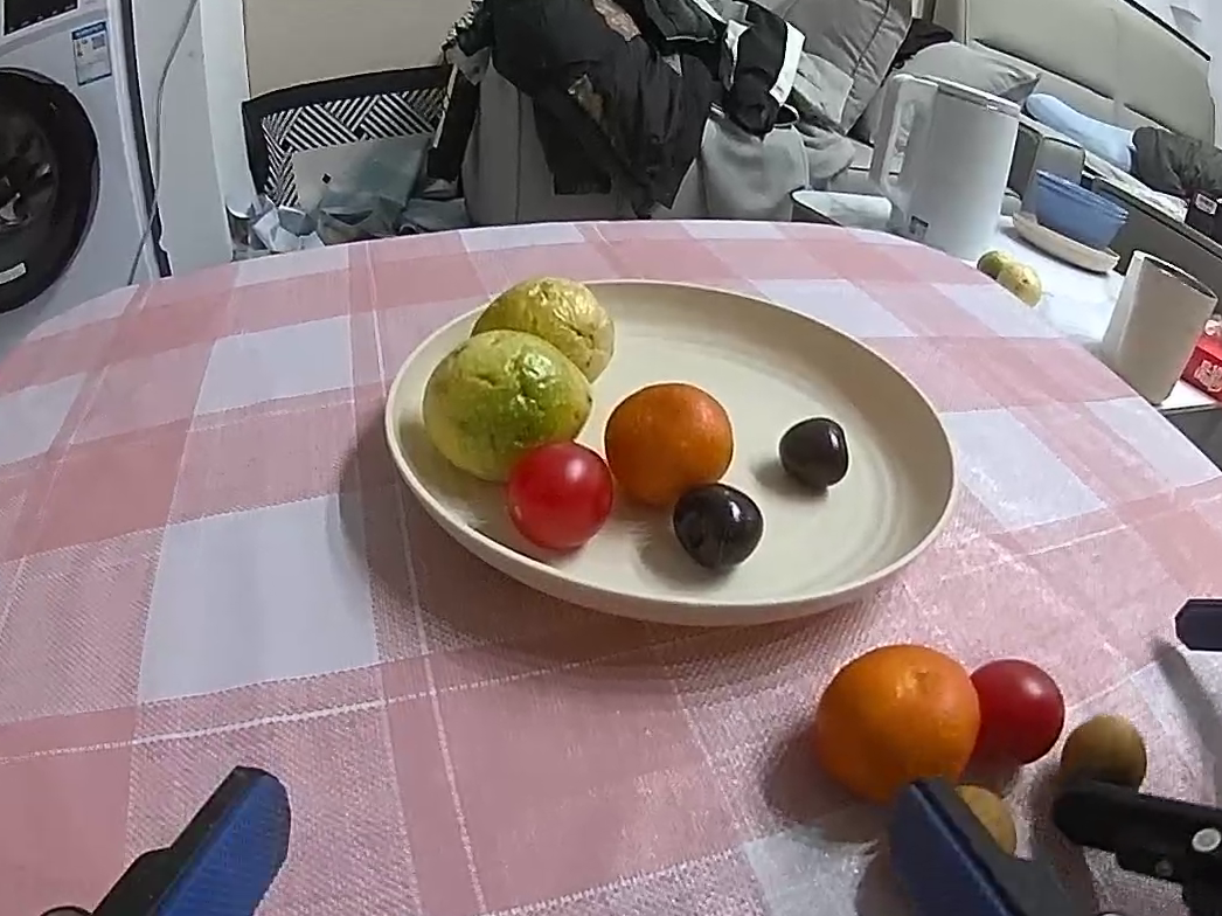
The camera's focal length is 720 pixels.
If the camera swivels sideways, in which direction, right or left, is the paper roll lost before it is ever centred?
left

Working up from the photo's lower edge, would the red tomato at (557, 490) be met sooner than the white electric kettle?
yes

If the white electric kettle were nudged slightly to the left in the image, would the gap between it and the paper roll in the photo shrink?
no

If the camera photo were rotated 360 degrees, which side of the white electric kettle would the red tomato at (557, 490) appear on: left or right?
left

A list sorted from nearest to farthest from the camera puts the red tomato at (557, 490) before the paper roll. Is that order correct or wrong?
correct

